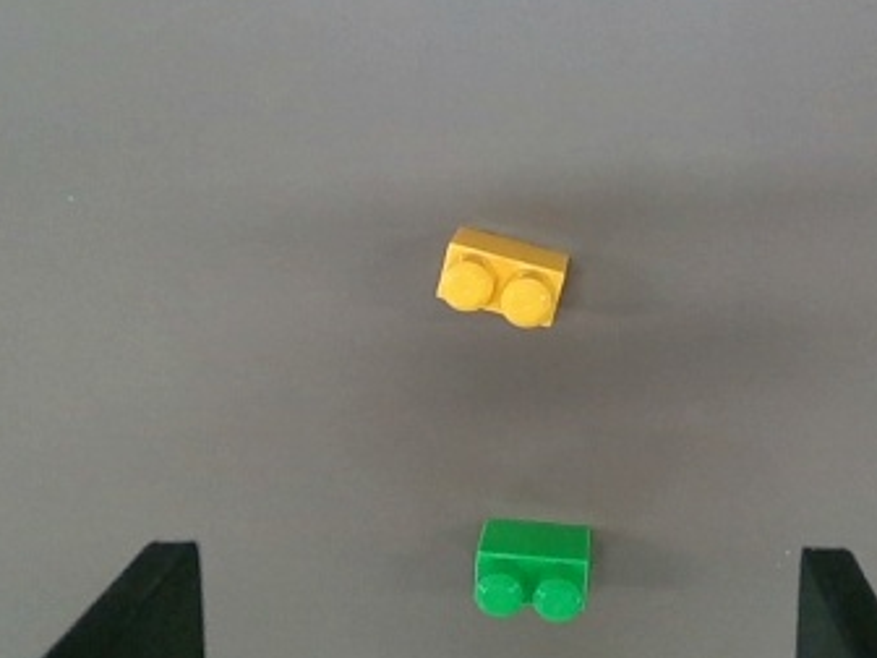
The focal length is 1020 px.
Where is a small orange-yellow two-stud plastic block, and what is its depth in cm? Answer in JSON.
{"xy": [505, 278], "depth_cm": 52.0}
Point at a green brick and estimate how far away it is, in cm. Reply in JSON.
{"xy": [528, 565], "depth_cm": 55.9}
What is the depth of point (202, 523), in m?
0.599
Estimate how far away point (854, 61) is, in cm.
53.0
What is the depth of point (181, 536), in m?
0.602
